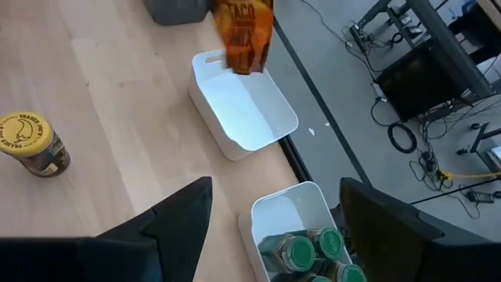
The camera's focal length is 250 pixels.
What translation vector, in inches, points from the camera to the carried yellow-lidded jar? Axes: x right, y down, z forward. [-9.3, 0.0, 10.5]
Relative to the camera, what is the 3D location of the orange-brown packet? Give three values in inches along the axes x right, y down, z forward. [-0.4, -5.8, 11.6]
